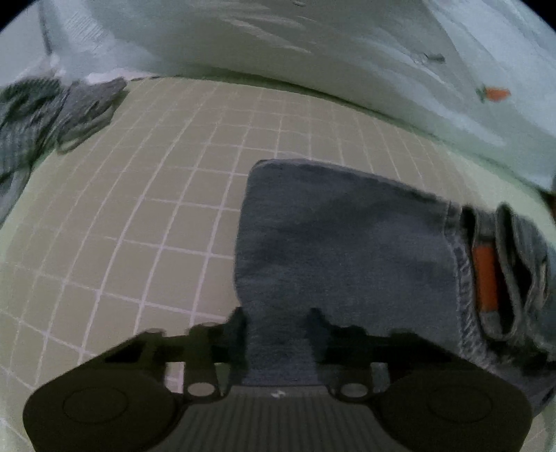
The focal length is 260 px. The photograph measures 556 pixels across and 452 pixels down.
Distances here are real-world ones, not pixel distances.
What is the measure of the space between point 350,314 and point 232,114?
0.282 meters

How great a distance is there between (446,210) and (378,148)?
0.489 ft

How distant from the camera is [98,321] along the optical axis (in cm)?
14.7

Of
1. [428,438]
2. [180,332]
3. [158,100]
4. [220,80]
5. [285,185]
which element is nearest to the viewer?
[428,438]

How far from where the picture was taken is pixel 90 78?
33.8cm

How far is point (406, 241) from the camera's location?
201 millimetres

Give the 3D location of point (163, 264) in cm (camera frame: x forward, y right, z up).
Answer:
(17.9, -8.4, -0.5)

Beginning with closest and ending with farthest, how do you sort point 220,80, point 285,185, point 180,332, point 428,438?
1. point 428,438
2. point 180,332
3. point 285,185
4. point 220,80

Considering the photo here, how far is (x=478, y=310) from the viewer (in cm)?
18.6

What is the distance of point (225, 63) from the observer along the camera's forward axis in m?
0.341

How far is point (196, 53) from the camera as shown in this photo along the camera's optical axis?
0.321 m

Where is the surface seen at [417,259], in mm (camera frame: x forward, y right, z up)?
(196, 116, -2)

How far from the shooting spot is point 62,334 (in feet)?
0.442

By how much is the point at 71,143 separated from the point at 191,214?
0.228 metres

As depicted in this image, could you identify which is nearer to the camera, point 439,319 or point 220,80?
point 439,319

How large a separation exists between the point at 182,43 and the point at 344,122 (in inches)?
11.72

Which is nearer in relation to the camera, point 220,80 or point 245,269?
point 245,269

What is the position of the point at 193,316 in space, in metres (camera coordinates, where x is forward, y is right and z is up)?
(0.163, -0.056, -0.039)

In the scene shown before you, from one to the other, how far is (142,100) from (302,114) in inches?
9.70

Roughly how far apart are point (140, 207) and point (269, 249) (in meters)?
0.123

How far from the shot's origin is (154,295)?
0.166m

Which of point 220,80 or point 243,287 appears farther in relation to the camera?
point 220,80

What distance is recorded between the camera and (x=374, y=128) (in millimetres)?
346
